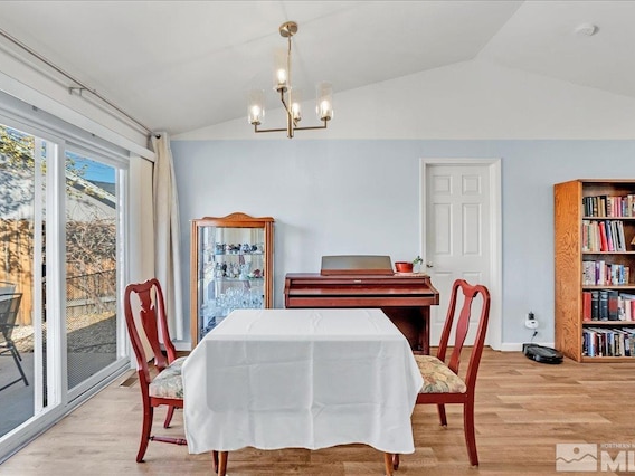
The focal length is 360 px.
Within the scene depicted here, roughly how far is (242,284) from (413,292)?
5.37 ft

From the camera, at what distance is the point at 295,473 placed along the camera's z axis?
6.02 ft

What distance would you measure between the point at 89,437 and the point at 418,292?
2.45m

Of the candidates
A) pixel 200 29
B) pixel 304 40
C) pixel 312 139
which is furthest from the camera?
pixel 312 139

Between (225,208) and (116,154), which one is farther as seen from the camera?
(225,208)

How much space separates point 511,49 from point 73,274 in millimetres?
4161

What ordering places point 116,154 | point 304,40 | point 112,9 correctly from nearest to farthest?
point 112,9 → point 304,40 → point 116,154

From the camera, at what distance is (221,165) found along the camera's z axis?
3.68 m

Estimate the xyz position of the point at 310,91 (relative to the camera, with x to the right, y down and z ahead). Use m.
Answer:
(-0.07, -1.42, 3.47)

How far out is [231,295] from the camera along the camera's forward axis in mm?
3523

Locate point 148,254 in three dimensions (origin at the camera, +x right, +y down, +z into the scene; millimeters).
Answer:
(-1601, 153, 3381)

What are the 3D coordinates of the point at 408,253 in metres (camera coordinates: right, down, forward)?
(0.93, 0.15, 3.69)

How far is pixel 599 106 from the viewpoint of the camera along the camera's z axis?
368 cm

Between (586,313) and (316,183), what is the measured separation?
288 centimetres

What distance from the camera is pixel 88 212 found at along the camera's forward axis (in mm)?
2827

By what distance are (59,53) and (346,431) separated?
2511mm

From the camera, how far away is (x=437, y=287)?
3817mm

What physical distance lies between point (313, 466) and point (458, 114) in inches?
134

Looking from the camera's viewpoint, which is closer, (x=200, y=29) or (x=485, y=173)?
(x=200, y=29)

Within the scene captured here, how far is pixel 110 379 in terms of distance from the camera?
2.98 metres

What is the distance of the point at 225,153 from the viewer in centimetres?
368

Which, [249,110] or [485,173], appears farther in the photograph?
[485,173]

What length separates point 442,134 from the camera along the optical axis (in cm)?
371
